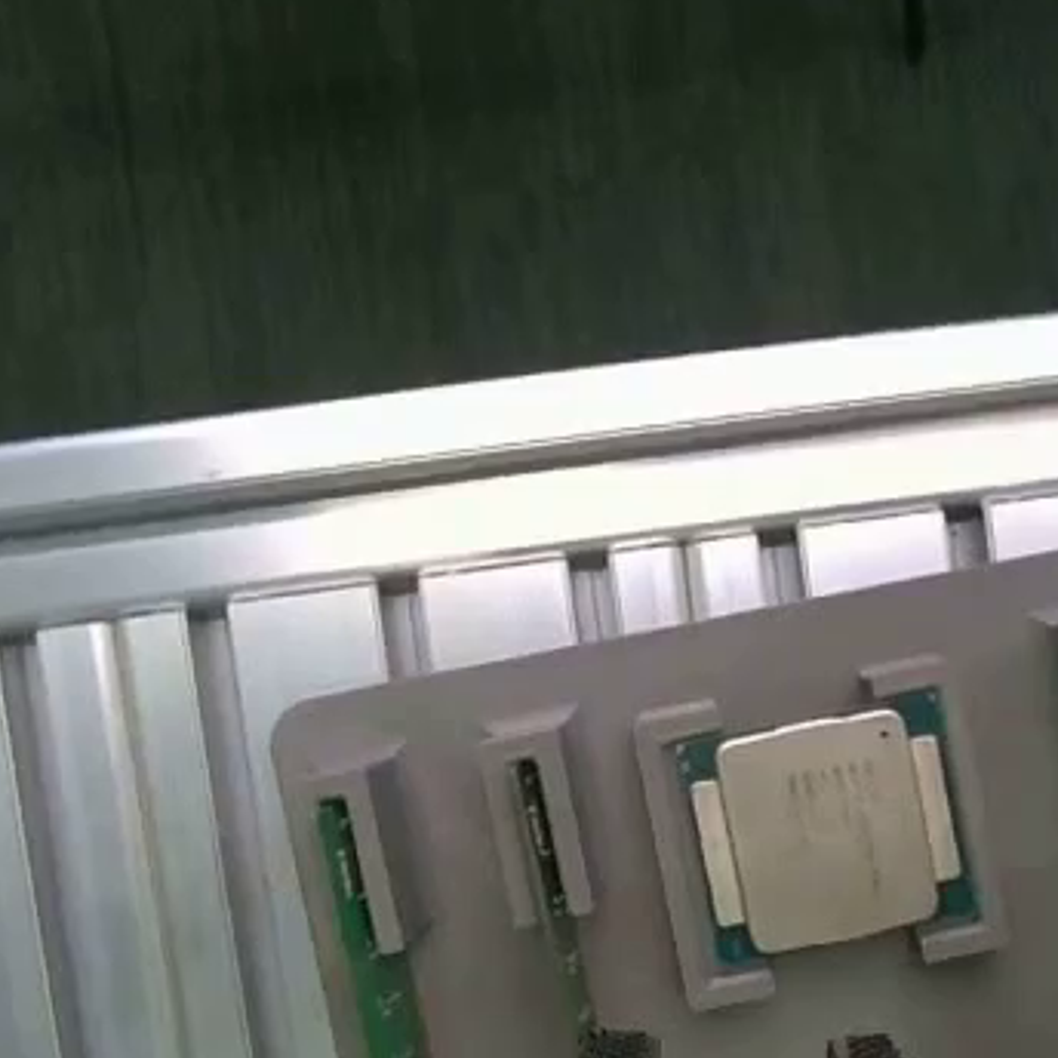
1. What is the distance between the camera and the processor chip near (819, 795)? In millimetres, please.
I'd say 236 millimetres.
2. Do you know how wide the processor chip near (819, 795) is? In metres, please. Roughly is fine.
The processor chip near (819, 795): about 0.04 metres.
